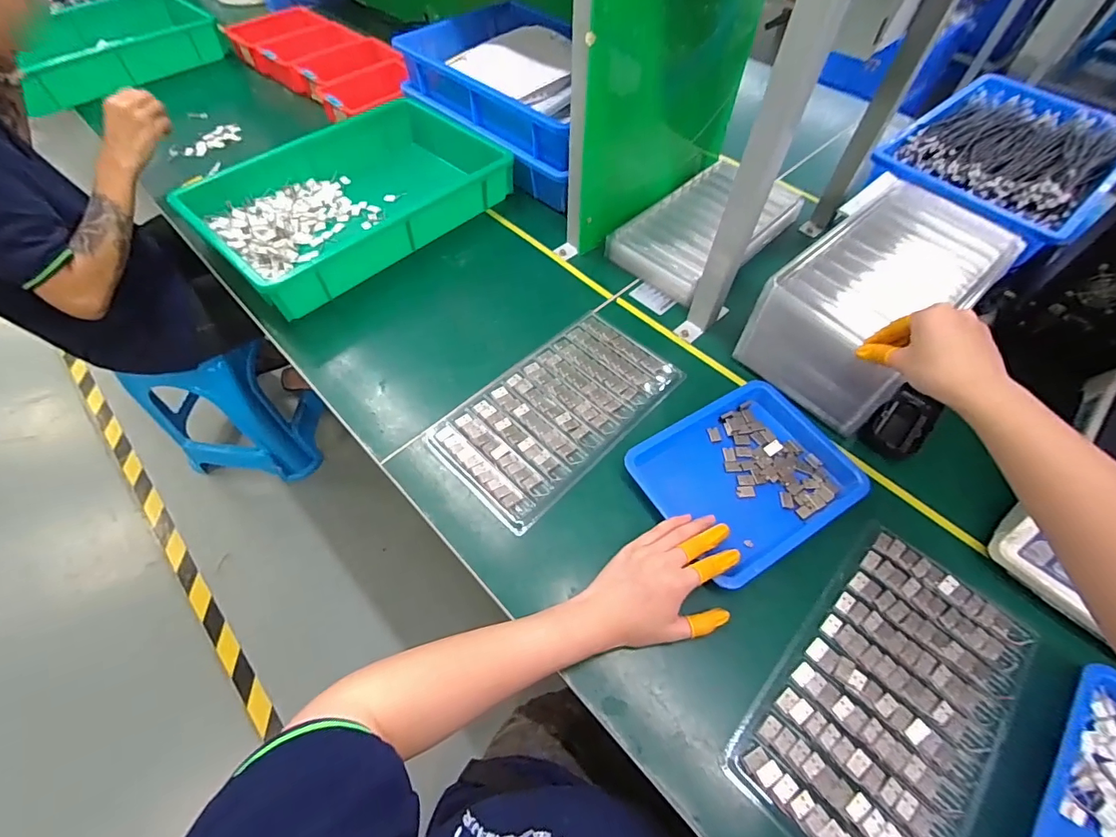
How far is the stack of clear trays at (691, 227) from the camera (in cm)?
75.3
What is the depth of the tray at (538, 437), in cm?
58.3
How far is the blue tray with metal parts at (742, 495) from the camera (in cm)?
52.2
